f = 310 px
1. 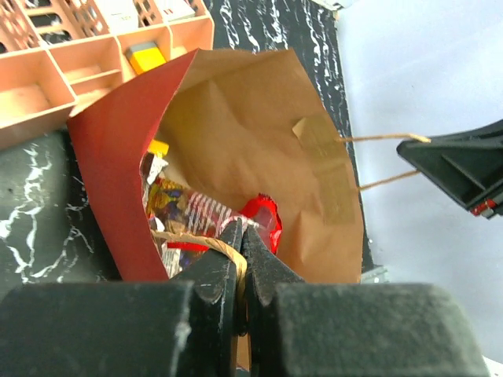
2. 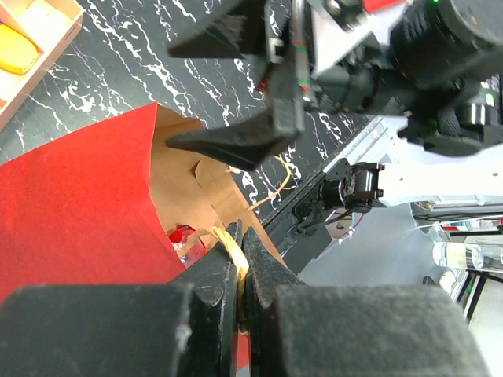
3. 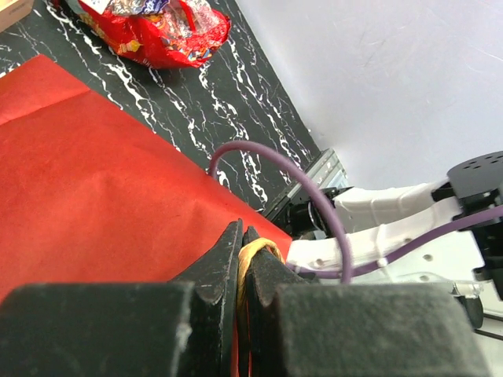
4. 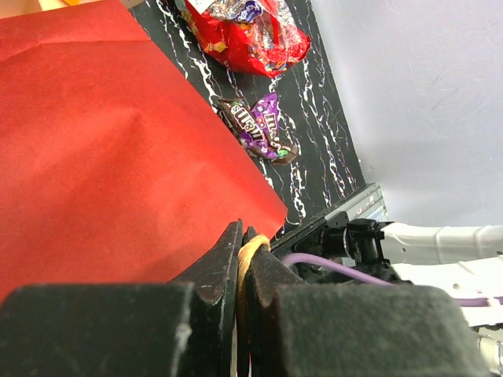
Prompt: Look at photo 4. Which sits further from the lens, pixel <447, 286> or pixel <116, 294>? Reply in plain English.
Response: As for pixel <116, 294> and pixel <447, 286>, the farther away is pixel <447, 286>.

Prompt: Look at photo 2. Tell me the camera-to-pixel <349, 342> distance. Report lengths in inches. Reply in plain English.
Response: The camera sees pixel <349, 342> at a depth of 1.2 inches.

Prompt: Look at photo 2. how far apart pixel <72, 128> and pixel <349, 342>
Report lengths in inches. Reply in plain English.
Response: distance from pixel <72, 128> to pixel <349, 342> is roughly 18.8 inches

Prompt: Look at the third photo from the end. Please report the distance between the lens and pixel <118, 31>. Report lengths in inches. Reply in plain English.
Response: The camera is separated from pixel <118, 31> by 18.5 inches.

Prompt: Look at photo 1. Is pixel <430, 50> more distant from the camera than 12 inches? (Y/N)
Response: Y.

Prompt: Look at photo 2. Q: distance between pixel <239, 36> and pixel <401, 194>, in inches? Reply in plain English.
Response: Measured point to point, pixel <239, 36> and pixel <401, 194> are 14.6 inches apart.

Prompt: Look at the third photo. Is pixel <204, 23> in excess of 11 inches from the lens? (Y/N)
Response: Y.

